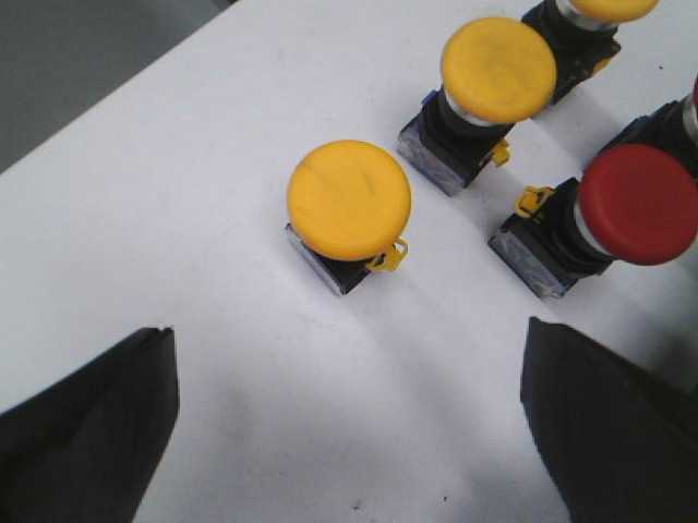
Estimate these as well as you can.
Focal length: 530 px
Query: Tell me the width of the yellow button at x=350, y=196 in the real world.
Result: 0.037 m
